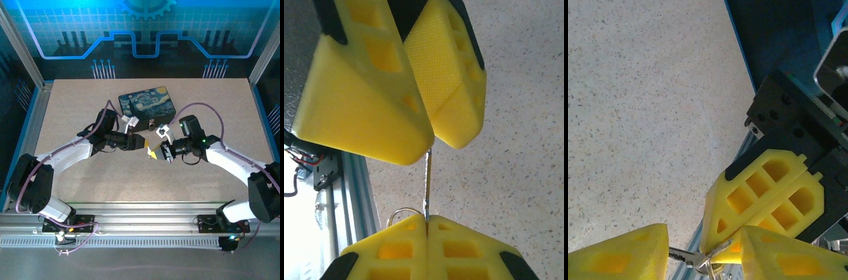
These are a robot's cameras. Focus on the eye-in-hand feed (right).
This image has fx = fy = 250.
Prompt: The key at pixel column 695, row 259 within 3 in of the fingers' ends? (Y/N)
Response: Y

